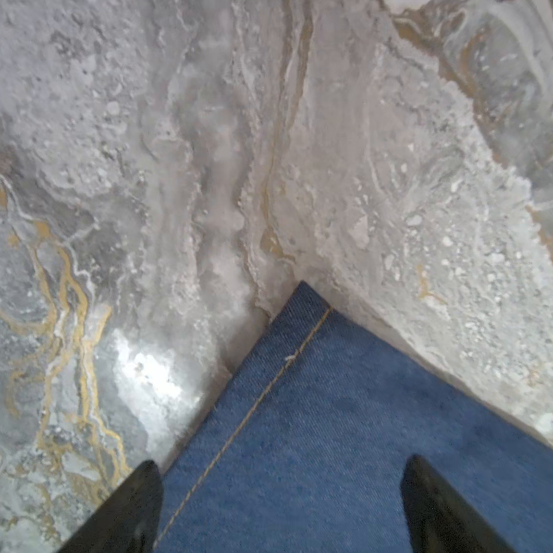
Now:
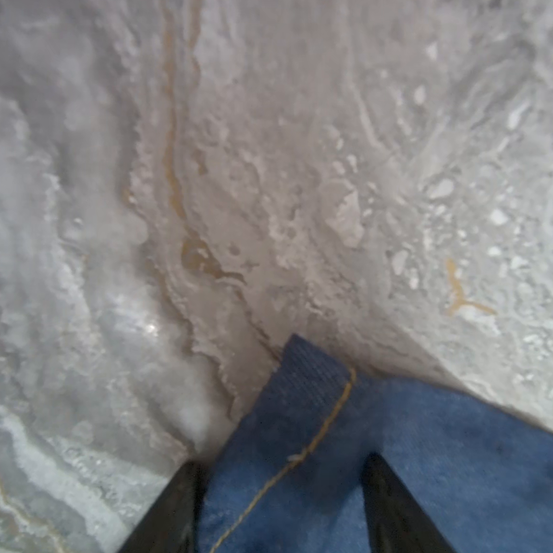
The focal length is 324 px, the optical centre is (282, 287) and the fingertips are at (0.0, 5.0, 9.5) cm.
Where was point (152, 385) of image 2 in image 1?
[223, 327]
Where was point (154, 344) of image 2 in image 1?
[231, 297]
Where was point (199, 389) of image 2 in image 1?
[253, 334]
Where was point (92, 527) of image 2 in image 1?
[151, 444]
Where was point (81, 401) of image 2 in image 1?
[174, 334]
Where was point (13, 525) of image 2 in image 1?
[93, 435]
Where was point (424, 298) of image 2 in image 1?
[403, 287]
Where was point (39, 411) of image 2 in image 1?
[143, 338]
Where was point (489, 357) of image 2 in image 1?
[443, 335]
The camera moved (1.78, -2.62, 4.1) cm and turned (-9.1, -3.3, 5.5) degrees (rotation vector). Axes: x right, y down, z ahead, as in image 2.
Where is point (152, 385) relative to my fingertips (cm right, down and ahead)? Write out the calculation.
Same point in image 1: (223, 327)
Lens distortion: small
With the camera's turn undone = (223, 327) rotated by (9.1, 3.3, -5.5) degrees = (244, 280)
Shift in y = 280 − 385 = -105 px
Pixels from centre = 280 − 287 = -7 px
Depth = (focal length × move down − pixels from centre × move ahead) / shift = (324 × (-2.62) − (-7) × 4.1) / (-105) = (-848.88 − (-28.7)) / (-105) = -820.18 / (-105) = 7.8 cm
Right of the camera ≈ -3.1 cm
Down from the camera ≈ 2.2 cm
From the fingertips = (right, down, depth) − fingertips = (-3.1, 2.2, 7.8) − (0.0, 5.0, 9.5) = (-3.1, -2.8, -1.7) cm
Between the fingers? no
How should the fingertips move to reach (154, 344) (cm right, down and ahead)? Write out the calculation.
Same point in image 1: (231, 297)
Lens distortion: small
With the camera's turn undone = (231, 297) rotated by (9.1, 3.3, -5.5) degrees = (248, 249)
Shift in y = 249 − 344 = -95 px
Pixels from centre = 249 − 287 = -38 px
Depth = (focal length × move down − pixels from centre × move ahead) / shift = (324 × (-2.62) − (-38) × 4.1) / (-95) = (-848.88 − (-155.8)) / (-95) = -693.08 / (-95) = 7.3 cm
Right of the camera = (x − centre x) × depth / focal length = (154 − 282) × 7.3 / 324 = -2.9 cm
Down from the camera = (y − centre y) × depth / focal length = (344 − 287) × 7.3 / 324 = 1.3 cm
From the fingertips = (right, down, depth) − fingertips = (-2.9, 1.3, 7.3) − (0.0, 5.0, 9.5) = (-2.9, -3.7, -2.2) cm
Between the fingers? no
